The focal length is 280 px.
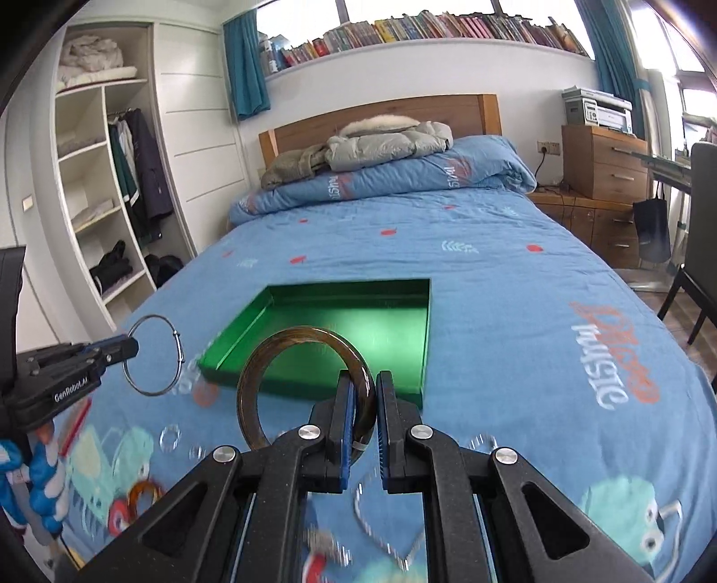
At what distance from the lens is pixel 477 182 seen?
1.085 metres

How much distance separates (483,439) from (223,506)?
0.233 metres

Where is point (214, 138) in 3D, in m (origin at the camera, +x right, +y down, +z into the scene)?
(-1.020, -1.138, 1.416)

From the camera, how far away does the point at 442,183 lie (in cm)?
111.1

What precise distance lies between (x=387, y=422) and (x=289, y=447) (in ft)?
0.107

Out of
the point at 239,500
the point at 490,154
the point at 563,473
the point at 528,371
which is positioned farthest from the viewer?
the point at 490,154

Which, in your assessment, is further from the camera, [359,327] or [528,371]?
[359,327]

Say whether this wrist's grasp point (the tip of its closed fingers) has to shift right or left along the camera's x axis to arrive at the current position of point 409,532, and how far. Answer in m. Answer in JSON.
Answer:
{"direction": "right", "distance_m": 0.033}

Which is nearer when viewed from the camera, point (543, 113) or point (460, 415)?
point (460, 415)

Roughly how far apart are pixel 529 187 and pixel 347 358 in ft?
4.421

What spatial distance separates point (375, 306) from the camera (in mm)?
432

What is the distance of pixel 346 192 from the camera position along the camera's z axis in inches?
47.22

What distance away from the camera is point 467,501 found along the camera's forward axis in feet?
0.161

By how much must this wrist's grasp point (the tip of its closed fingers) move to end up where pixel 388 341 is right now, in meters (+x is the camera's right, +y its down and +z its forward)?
(0.030, 0.010, 0.230)

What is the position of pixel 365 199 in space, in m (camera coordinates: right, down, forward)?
(0.001, -0.486, 1.195)

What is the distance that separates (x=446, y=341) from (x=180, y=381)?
0.395m

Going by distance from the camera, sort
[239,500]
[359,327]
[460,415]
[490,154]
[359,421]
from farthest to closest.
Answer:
1. [490,154]
2. [359,327]
3. [460,415]
4. [359,421]
5. [239,500]

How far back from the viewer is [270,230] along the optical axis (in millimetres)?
1035

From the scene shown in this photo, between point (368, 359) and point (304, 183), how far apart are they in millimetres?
1169

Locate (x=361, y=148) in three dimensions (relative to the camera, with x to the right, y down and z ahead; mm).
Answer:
(-18, -723, 1124)

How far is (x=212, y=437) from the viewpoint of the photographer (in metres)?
0.261

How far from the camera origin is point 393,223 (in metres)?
0.807

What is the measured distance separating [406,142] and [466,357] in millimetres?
1116

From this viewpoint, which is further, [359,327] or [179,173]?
[179,173]

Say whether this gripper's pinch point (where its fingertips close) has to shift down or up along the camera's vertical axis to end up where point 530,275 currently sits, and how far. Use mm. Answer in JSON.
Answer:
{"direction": "up", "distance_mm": 93}

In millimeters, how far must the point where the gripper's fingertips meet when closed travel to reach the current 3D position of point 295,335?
41

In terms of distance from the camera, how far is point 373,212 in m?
0.947
